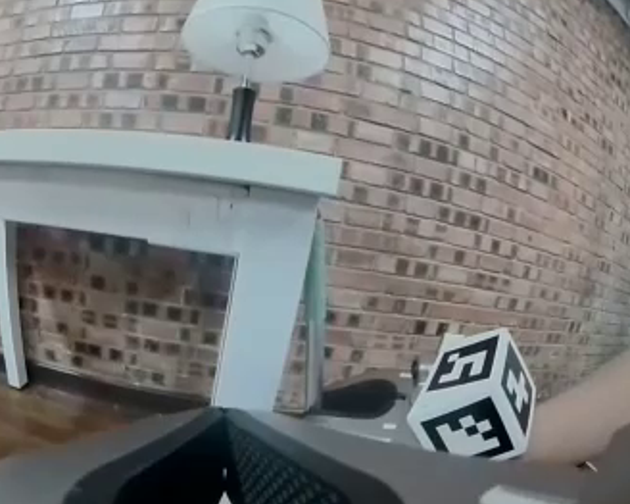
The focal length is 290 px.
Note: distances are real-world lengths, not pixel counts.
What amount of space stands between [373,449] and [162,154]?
17.6cm

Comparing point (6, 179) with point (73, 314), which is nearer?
point (6, 179)

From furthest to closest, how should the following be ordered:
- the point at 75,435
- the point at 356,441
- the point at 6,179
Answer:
the point at 75,435
the point at 6,179
the point at 356,441

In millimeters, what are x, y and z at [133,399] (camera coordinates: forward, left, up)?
(755, 572, -499)

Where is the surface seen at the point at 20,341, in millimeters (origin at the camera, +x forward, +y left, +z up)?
(586, 926, -294)

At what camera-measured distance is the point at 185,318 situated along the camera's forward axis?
2.529ft

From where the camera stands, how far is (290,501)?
0.066 m

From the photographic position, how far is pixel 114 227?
0.578 ft

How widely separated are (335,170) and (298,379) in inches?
33.73

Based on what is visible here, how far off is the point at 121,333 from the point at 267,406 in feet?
2.449

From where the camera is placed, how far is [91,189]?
167 mm

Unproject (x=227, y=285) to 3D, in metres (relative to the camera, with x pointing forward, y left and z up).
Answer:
(0.790, 0.244, -0.096)

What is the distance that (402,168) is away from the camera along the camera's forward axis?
0.884m

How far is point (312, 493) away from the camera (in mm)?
62

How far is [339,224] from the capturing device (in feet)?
2.801

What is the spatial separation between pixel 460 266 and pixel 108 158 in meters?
1.052

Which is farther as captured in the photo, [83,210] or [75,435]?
[75,435]

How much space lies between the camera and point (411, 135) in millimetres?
878

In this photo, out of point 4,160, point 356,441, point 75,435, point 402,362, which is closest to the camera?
point 356,441

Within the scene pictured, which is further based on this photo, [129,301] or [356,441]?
[129,301]

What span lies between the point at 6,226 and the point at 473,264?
148.8 centimetres

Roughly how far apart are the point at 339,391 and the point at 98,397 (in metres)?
0.913

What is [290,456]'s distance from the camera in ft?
0.229
